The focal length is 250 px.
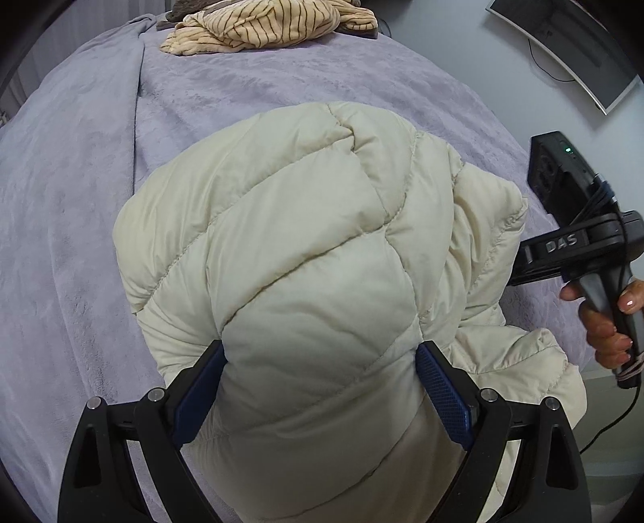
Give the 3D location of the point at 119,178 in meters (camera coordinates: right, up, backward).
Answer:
(-0.229, 0.109, -0.193)

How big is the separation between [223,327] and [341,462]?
0.286ft

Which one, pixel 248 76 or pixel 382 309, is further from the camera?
pixel 248 76

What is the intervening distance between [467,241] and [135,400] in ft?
0.84

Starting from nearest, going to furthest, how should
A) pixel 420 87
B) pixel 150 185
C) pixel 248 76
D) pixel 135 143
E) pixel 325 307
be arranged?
pixel 325 307
pixel 150 185
pixel 135 143
pixel 248 76
pixel 420 87

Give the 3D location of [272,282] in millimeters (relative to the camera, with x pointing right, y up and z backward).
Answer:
(-20, -3, -97)

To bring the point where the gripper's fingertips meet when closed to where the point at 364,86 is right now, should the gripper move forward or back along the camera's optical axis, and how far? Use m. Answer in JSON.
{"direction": "forward", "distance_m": 0.211}

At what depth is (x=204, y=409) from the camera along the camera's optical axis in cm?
7.9

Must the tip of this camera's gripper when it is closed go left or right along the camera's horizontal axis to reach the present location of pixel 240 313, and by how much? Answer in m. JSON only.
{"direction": "left", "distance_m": 0.034}

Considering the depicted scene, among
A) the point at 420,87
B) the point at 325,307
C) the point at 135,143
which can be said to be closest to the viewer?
the point at 325,307

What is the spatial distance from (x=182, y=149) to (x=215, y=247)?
208mm

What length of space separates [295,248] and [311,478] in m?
0.11

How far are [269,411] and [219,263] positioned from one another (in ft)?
0.23

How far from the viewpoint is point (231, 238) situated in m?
0.10

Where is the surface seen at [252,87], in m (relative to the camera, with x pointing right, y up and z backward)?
(-0.111, 0.291, -0.295)

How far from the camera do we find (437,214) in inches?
4.50

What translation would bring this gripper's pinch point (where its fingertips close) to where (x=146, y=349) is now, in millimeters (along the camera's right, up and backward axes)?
(-138, -24, -22)

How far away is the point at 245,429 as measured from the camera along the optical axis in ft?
0.33

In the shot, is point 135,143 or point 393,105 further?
point 393,105

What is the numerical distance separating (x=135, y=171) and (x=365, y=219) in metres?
0.27

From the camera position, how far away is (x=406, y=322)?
108 millimetres

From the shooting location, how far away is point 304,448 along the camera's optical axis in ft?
0.32

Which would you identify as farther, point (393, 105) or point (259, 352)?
point (393, 105)

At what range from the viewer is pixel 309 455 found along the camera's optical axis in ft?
0.31

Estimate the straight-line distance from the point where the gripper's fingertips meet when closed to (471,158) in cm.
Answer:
36.8

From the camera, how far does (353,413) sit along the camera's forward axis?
10.2 centimetres

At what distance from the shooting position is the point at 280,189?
0.345 feet
